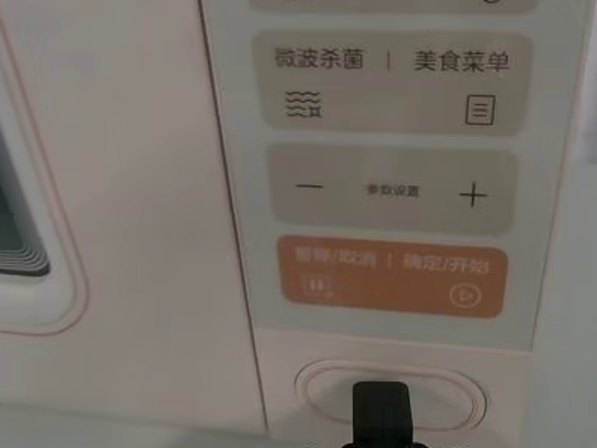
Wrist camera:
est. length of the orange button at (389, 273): 59 mm
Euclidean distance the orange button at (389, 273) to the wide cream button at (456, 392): 48 mm
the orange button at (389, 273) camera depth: 153 mm
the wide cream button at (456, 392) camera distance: 174 mm
